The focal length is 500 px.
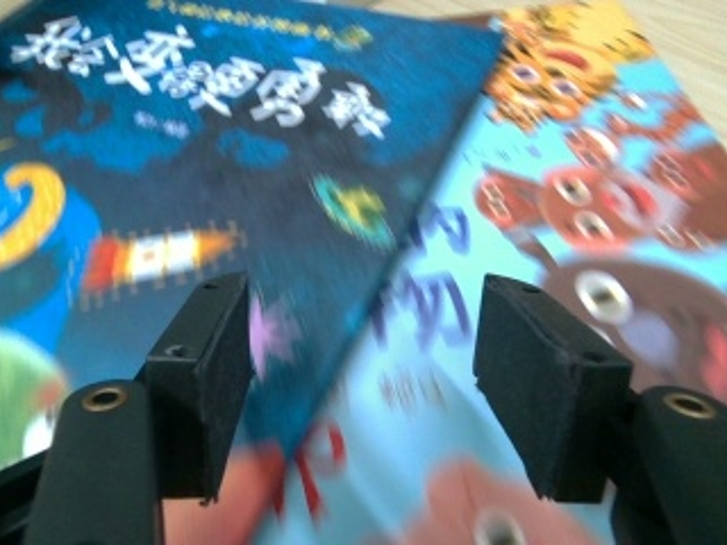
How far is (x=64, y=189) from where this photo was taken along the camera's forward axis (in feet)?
0.484

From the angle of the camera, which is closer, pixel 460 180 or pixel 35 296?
pixel 35 296

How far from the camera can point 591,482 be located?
0.242 feet

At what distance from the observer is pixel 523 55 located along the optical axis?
188 mm

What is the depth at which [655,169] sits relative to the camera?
0.155m

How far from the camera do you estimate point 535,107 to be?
172 mm

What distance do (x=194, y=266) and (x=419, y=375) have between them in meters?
0.061

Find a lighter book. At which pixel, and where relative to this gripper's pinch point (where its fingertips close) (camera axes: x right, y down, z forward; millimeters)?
(619, 228), offset (72, -19, 30)

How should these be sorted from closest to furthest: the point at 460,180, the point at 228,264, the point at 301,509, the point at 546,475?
the point at 546,475, the point at 301,509, the point at 228,264, the point at 460,180

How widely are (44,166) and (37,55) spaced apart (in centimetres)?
7.1

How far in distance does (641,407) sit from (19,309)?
140mm

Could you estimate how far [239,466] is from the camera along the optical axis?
10.6 centimetres

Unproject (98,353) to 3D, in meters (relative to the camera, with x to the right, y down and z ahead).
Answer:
(-0.058, 0.018, 0.102)

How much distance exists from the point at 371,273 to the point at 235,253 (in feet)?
0.122

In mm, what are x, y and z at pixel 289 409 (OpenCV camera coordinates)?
(-17, 32, 113)

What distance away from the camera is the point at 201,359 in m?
0.064

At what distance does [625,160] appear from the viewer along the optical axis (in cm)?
15.7

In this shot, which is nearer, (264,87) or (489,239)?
(489,239)
